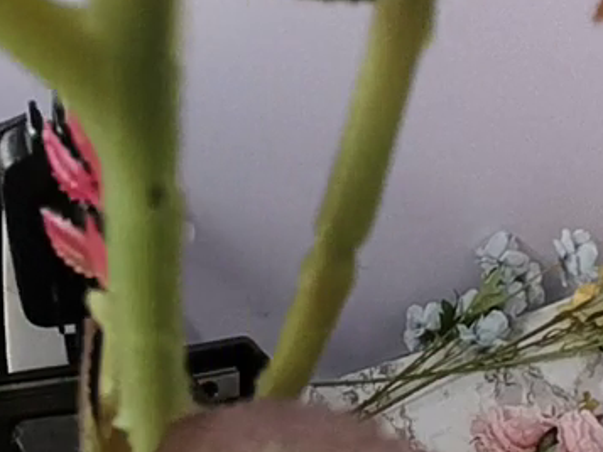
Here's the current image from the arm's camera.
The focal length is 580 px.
quick q: the point at column 581, row 435 under 20 cm from the cam? Format: JSON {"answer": false}
distance from camera to the point at column 409, row 405, in centimeters? Format: JSON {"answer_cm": 60.9}
Let me know the depth of the point at column 563, row 346. In centimeters, please. Format: JSON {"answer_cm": 60.5}
How far apart, point to point, are the point at column 558, row 51 and the point at column 233, row 317, in centimeters? Format: JSON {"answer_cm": 51.4}
Tell me if the point at column 575, row 120 is beyond 46 cm from the camera. Format: JSON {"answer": true}
how far away is the point at column 563, row 346 from the point at column 575, row 120
In centimeters, please. Format: JSON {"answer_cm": 27.2}
Guess how far the point at column 233, row 317 is from the lens. In centimeters, please. Format: JSON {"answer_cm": 72.0}
